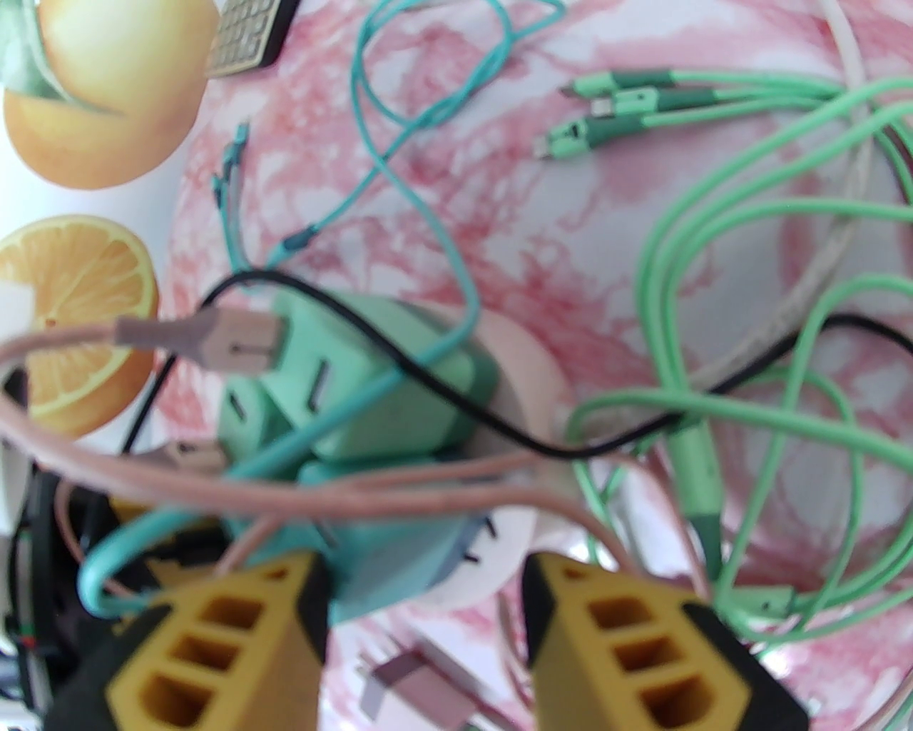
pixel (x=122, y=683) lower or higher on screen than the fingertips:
lower
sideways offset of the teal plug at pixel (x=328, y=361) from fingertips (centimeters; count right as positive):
-2.2
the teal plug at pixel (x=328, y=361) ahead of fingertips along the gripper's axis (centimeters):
2.6
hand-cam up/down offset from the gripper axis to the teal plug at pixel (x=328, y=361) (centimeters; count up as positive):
3.8
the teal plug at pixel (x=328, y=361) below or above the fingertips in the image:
above
